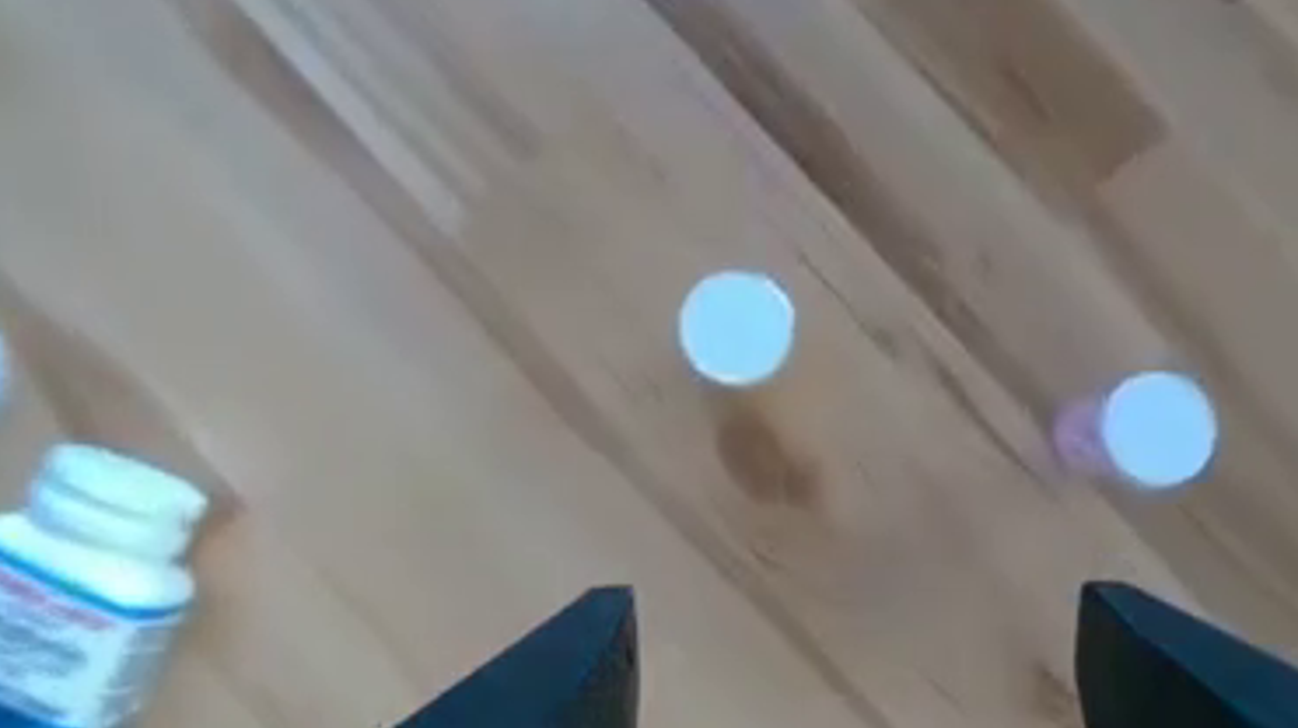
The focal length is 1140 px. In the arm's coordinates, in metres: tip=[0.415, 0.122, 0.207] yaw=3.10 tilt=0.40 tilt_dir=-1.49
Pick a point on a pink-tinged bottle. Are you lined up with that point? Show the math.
Pink-tinged bottle: at (1156, 432)
Where the gripper would land: (847, 530)
Offset right in the image ≈ 0.071 m
Offset up in the image ≈ 0.025 m
Image right, in the arm's axes = (cos(yaw), sin(yaw)) = (cos(3.10), sin(3.10)) = (-0.999, 0.042)
Image up, in the arm's axes = (-sin(yaw), cos(yaw)) = (-0.042, -0.999)
Move = offset right · image right + offset up · image up = 0.071 · (-0.999, 0.042) + 0.025 · (-0.042, -0.999) = (-0.072, -0.022) m
Goal = tip + move = (0.415, 0.122) + (-0.072, -0.022) = (0.343, 0.100) m
Length of the move = √((-0.072)² + (-0.022)²) = 0.075 m
Lined up (within 0.02 m)? 0.075 ≥ 0.02, so no
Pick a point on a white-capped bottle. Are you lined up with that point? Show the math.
White-capped bottle: at (739, 330)
Where the gripper would land: (847, 530)
Offset right in the image ≈ -0.026 m
Offset up in the image ≈ 0.048 m
Image right, in the arm's axes = (cos(yaw), sin(yaw)) = (cos(3.10), sin(3.10)) = (-0.999, 0.042)
Image up, in the arm's axes = (-sin(yaw), cos(yaw)) = (-0.042, -0.999)
Move = offset right · image right + offset up · image up = -0.026 · (-0.999, 0.042) + 0.048 · (-0.042, -0.999) = (0.024, -0.049) m
Goal = tip + move = (0.415, 0.122) + (0.024, -0.049) = (0.439, 0.073) m
Length of the move = √(0.024² + (-0.049)²) = 0.055 m
Lined up (within 0.02 m)? 0.055 ≥ 0.02, so no
